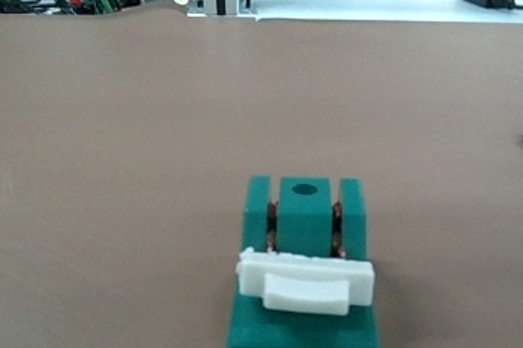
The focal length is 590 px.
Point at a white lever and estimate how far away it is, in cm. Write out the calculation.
Location: (306, 281)
Edge pixels: (239, 276), (371, 291)
Size in the image = √((371 − 239)² + (291 − 276)²) = 133 px
Physical size ≈ 3.7 cm
Depth = focal length × physical size ÷ size in the image = 590 × 3.7 ÷ 133 = 16.4 cm
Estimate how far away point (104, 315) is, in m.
0.218
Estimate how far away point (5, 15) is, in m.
0.664
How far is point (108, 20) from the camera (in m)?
0.656
